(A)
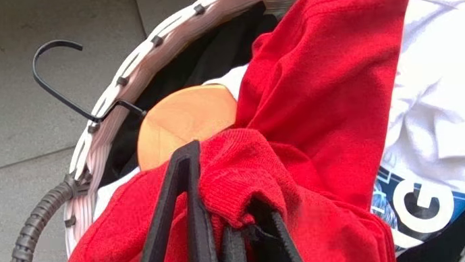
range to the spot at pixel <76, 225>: 324 mm
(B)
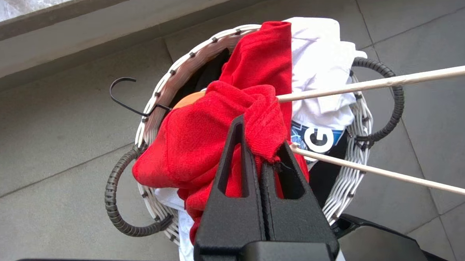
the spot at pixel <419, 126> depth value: 840 mm
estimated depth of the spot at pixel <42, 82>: 661 mm
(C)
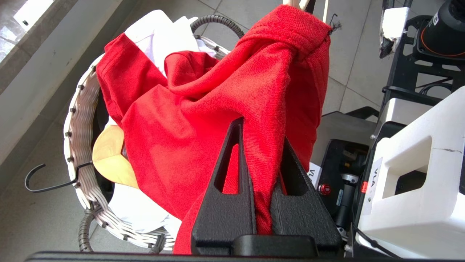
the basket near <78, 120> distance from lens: 391 mm
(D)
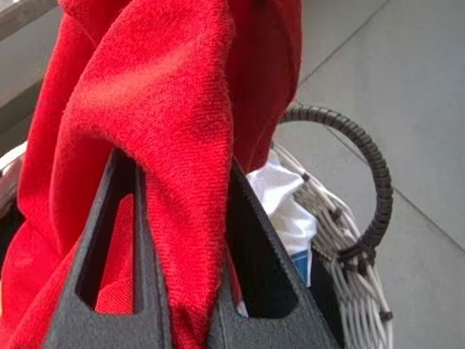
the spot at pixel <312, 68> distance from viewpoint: 1030 mm
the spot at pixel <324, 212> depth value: 469 mm
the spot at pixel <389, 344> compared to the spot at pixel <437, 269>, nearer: The spot at pixel <389, 344>
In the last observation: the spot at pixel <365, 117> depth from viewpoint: 1019 mm
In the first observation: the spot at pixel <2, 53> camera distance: 622 mm
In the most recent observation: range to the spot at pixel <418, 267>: 932 mm
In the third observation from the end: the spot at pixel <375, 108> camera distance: 796 mm
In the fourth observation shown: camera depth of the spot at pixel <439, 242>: 965 mm
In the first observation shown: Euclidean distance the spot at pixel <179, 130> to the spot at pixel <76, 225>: 110 mm
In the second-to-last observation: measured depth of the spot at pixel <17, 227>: 605 mm
